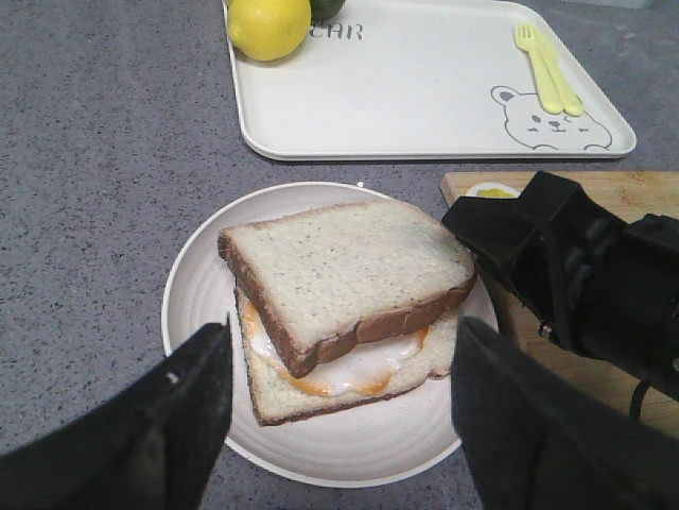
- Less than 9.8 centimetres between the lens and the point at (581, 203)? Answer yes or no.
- no
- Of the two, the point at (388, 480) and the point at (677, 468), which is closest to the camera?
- Looks like the point at (677, 468).
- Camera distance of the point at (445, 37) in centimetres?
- That's 57.7 centimetres.
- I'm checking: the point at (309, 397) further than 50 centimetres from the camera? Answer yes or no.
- no
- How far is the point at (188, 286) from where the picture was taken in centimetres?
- Roughly 30.9 centimetres.
